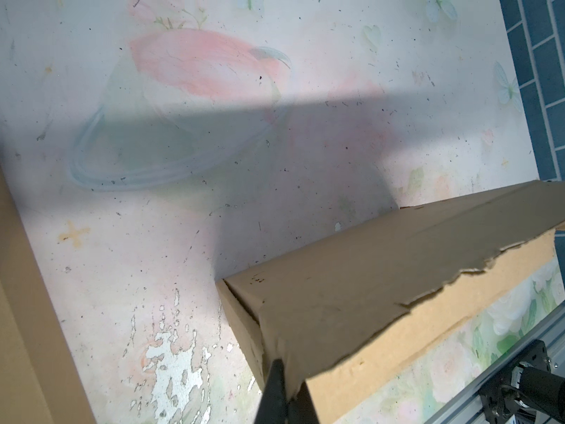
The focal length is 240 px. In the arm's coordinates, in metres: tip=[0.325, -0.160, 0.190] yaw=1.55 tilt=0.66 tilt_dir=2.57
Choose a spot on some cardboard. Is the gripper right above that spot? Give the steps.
Cardboard: pixel (16, 374)
Where the gripper would land: (217, 295)
Offset right in the image ≈ -0.140 m
Offset up in the image ≈ -0.034 m
Image right, in the arm's axes = (cos(yaw), sin(yaw)) = (cos(1.55), sin(1.55)) = (0.021, 1.000)
Image up, in the arm's axes = (-sin(yaw), cos(yaw)) = (-1.000, 0.021)
Move = offset right × image right + offset up × image up = -0.140 × (0.021, 1.000) + (-0.034) × (-1.000, 0.021) = (0.031, -0.141) m
New position = tip + move = (0.325, -0.160) + (0.031, -0.141) = (0.356, -0.301) m
Distance to move = √(0.031² + (-0.141)²) = 0.144 m
Lined up (within 0.02 m)? 0.144 ≥ 0.02, so no
